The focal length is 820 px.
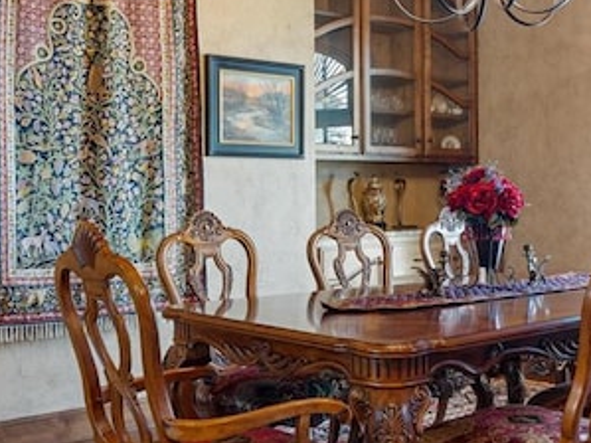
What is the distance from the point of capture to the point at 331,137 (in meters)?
5.23

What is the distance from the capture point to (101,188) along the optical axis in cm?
386

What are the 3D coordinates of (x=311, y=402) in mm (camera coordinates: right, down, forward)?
(40, 425, 1934)

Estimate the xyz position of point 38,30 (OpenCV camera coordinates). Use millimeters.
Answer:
(-1123, -842, 3688)

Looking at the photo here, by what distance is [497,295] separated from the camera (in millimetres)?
2785

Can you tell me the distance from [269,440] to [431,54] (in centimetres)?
410

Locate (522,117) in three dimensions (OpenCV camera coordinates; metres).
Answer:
(1.59, -0.73, 5.57)

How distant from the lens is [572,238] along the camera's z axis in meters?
5.28

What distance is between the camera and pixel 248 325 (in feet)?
7.72

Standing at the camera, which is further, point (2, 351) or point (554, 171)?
point (554, 171)

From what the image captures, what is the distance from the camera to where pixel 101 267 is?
1.84 metres

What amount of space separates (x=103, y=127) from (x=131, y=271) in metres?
2.28

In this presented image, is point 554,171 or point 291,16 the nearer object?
point 291,16

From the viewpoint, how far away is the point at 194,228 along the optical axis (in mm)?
3189

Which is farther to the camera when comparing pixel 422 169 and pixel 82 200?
pixel 422 169

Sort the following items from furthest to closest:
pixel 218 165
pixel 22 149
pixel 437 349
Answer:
pixel 218 165
pixel 22 149
pixel 437 349

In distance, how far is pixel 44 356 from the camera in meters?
3.86

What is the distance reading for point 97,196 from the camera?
3855 mm

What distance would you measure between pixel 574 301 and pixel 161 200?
2.12 meters

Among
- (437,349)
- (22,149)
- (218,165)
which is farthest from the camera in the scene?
(218,165)

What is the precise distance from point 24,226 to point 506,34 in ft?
11.8

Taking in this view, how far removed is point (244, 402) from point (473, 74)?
3.81 metres

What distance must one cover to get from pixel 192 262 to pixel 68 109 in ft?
3.56
